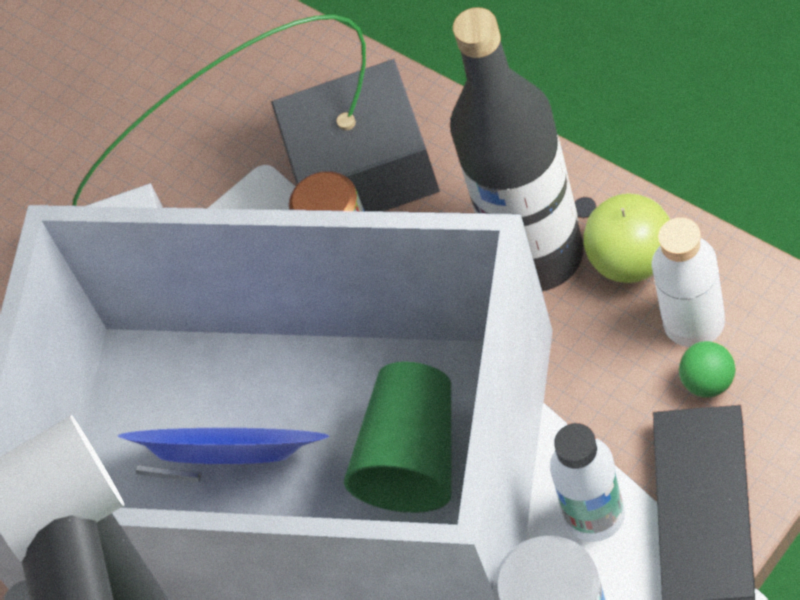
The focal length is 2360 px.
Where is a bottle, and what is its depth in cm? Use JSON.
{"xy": [586, 484], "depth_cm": 167.1}
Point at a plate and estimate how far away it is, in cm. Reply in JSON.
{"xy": [223, 450], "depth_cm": 170.8}
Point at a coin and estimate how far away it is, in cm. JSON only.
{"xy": [584, 206], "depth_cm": 189.4}
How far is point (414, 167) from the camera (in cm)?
189.1
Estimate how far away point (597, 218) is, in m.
1.819
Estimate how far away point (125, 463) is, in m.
1.854
